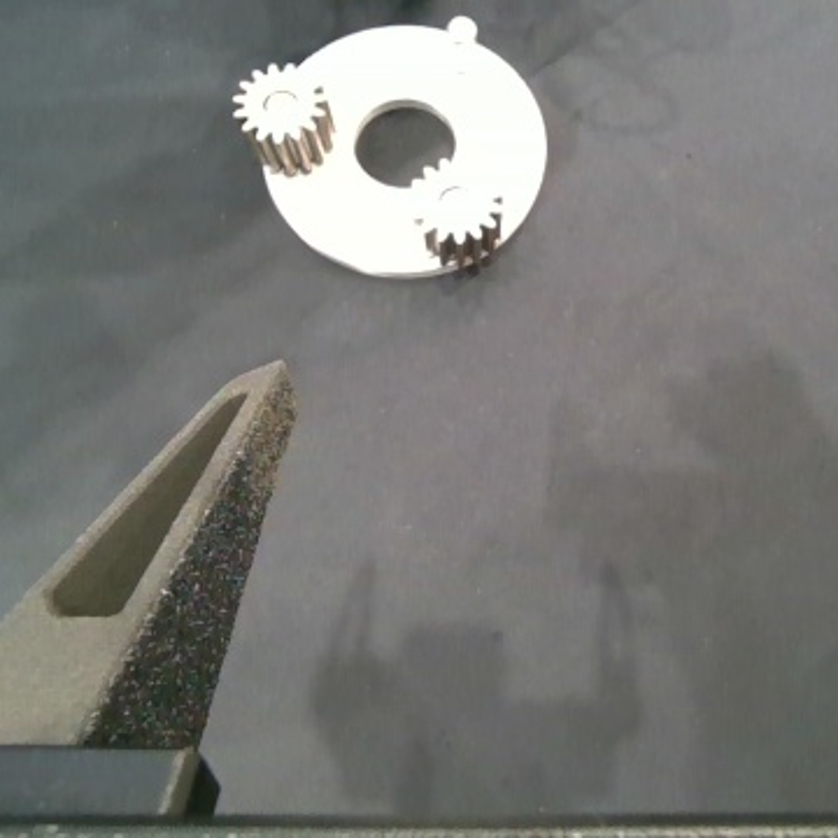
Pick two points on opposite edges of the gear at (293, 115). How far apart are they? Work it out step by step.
True size ≈ 3.9 cm
Edge pixels: (249, 138), (326, 100)
Size in pixels = sqrt((326 - 249)^2 + (138 - 100)^2) = 86 px
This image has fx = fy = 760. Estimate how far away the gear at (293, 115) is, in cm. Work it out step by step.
Depth = focal length * true size / size in pixels = 760 * 3.9 / 86 = 34.5 cm
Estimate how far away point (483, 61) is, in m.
0.376
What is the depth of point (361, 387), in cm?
34.4
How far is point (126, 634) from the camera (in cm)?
7.4
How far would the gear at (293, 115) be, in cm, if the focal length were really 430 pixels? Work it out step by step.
Depth = focal length * true size / size in pixels = 430 * 3.9 / 86 = 19.5 cm
